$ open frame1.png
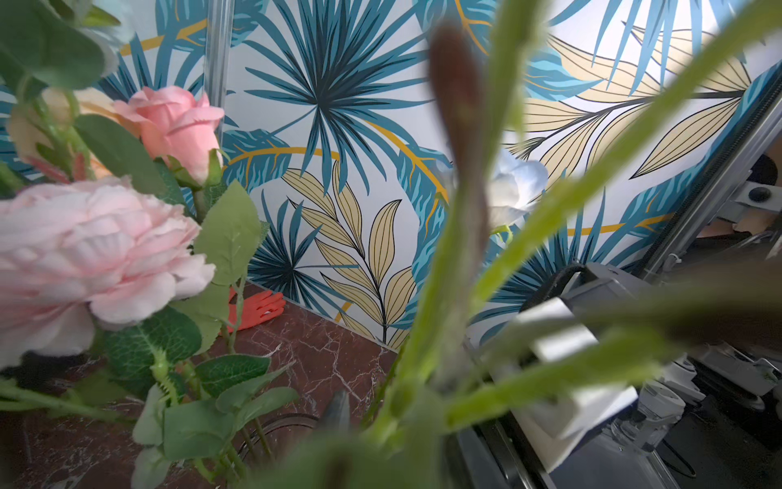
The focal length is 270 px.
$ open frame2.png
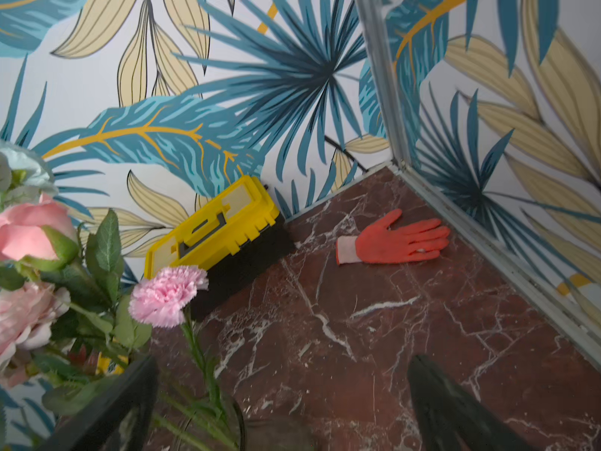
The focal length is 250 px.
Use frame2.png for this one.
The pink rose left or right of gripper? left
